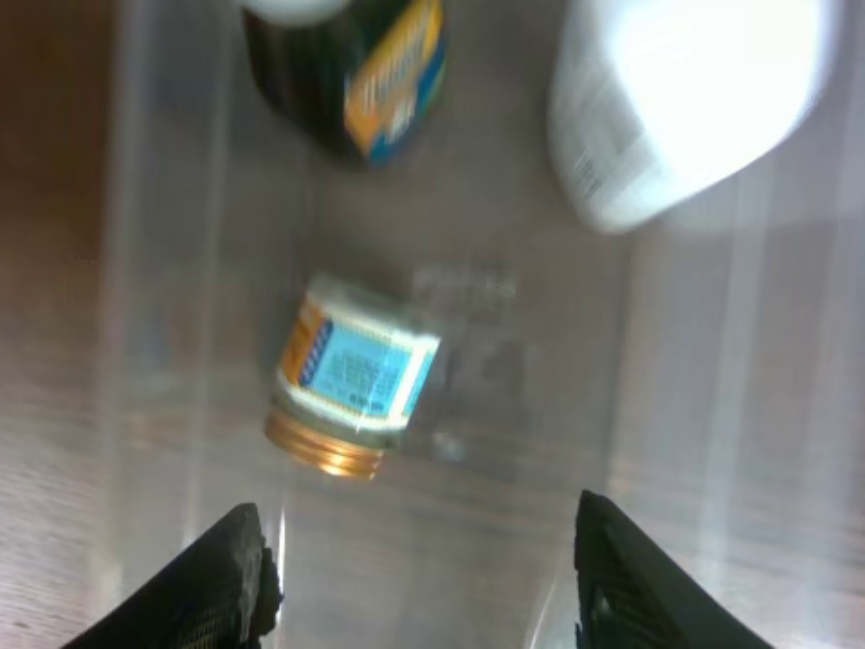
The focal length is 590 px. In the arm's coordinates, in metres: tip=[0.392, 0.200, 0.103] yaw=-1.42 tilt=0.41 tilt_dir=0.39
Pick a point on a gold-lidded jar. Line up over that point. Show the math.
Gold-lidded jar: pixel (354, 368)
Spot straight below the gripper: (428, 413)
Error right in the picture ≈ -0.019 m
Error up in the picture ≈ 0.020 m
Picture right, in the arm's axes = (cos(yaw), sin(yaw)) = (cos(-1.42), sin(-1.42)) = (0.150, -0.989)
Picture up, in the arm's axes = (-sin(yaw), cos(yaw)) = (0.989, 0.150)
Move = error right × picture right + error up × picture up = -0.019 × (0.150, -0.989) + 0.020 × (0.989, 0.150) = (0.017, 0.022) m
Target = tip + move = (0.392, 0.200) + (0.017, 0.022) = (0.409, 0.222) m
Length of the move = √(0.017² + 0.022²) = 0.028 m
Lined up before moving (within 0.02 m)? 0.028 ≥ 0.02, so no
